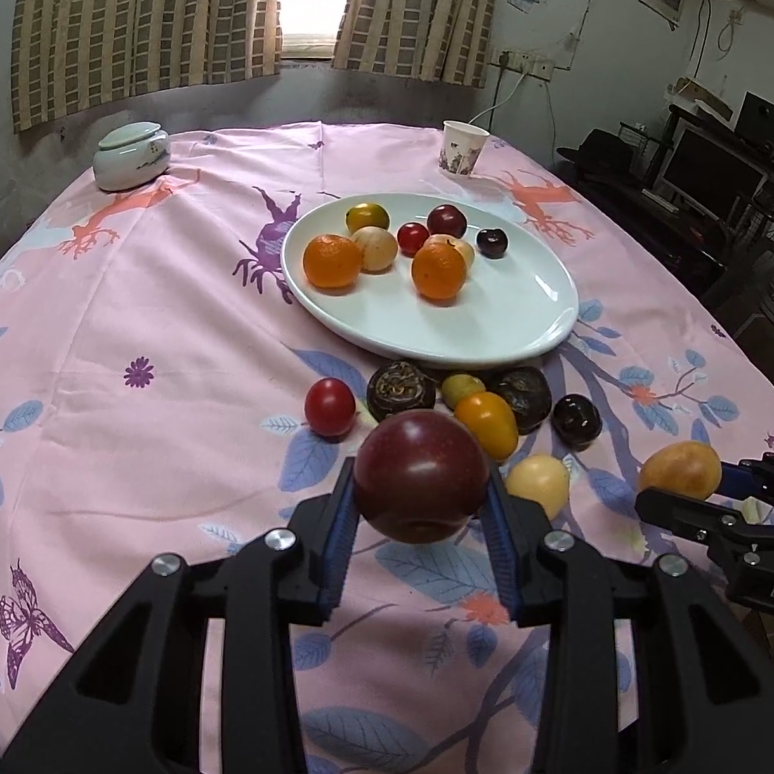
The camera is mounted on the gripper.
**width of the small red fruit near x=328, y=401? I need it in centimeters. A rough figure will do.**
3

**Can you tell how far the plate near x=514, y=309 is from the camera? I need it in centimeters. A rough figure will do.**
33

